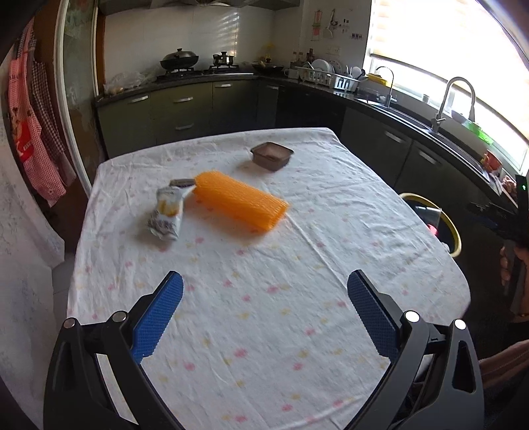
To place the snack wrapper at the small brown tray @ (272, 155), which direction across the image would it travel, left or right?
Right.
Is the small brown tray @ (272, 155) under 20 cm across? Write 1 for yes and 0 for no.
1
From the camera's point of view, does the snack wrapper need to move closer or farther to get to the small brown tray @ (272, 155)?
Farther.
